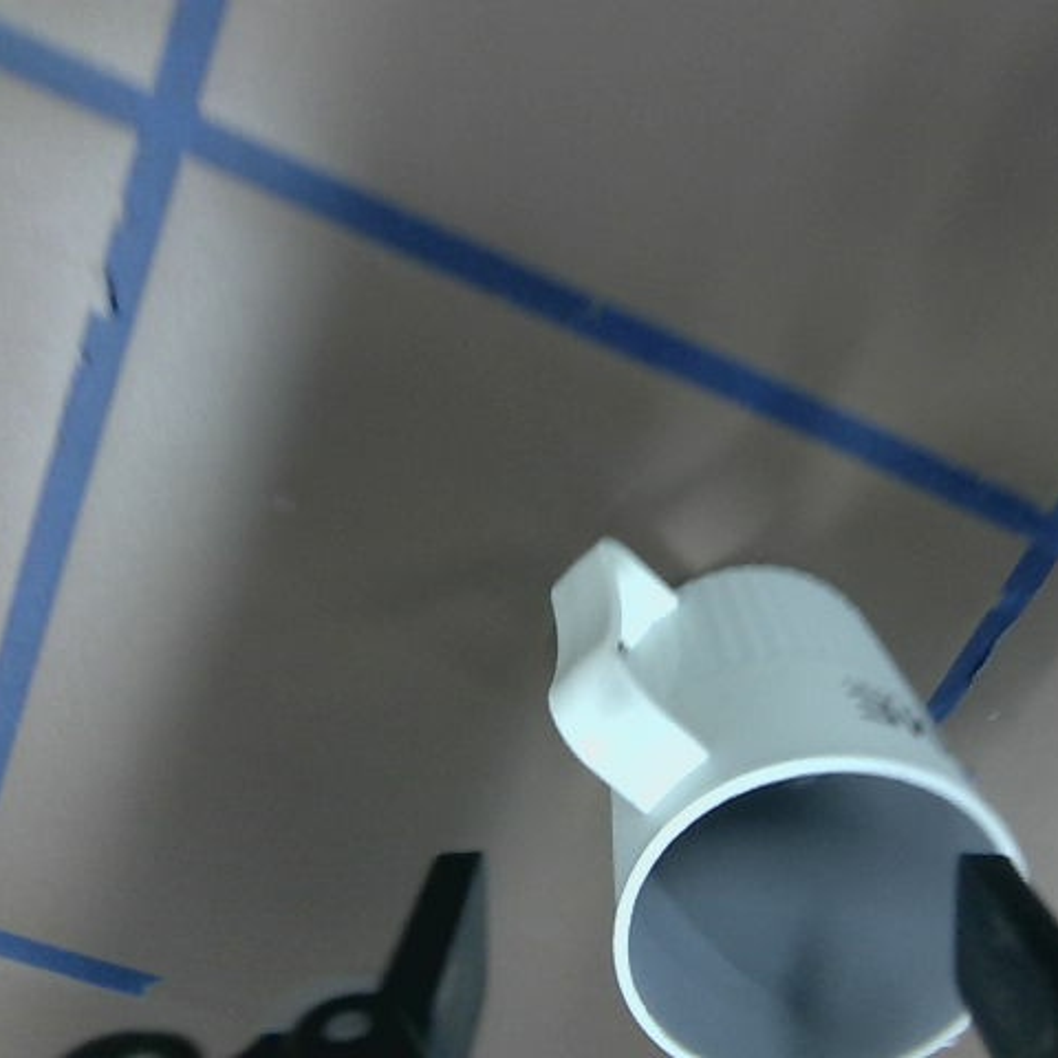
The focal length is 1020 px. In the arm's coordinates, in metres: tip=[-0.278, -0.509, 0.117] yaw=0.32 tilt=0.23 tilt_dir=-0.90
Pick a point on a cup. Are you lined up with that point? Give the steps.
Cup: at (730, 935)
Spot straight below the gripper: (688, 779)
Offset right in the image ~ 0.015 m
Offset up in the image ~ -0.066 m
Image right, in the arm's axes = (cos(yaw), sin(yaw)) = (cos(0.32), sin(0.32)) = (0.949, 0.315)
Image up, in the arm's axes = (-sin(yaw), cos(yaw)) = (-0.315, 0.949)
Move = offset right * image right + offset up * image up = 0.015 * (0.949, 0.315) + (-0.066) * (-0.315, 0.949) = (0.035, -0.058) m
New position = tip + move = (-0.278, -0.509) + (0.035, -0.058) = (-0.243, -0.567) m
Length of the move = sqrt(0.035**2 + (-0.058)**2) = 0.068 m
Lined up (within 0.02 m)? 0.068 >= 0.02, so no
